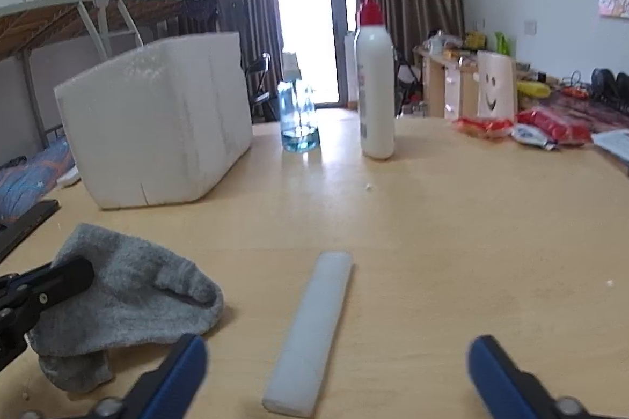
Tell me the distance from the viewpoint to the white foam strip at pixel [313, 330]. (Unit: cm) -> The white foam strip at pixel [313, 330] has a depth from the camera of 16.2 cm.
The white foam strip at pixel [313, 330] — how wide is it in reality in cm? -> Side to side, the width of the white foam strip at pixel [313, 330] is about 2.4 cm.
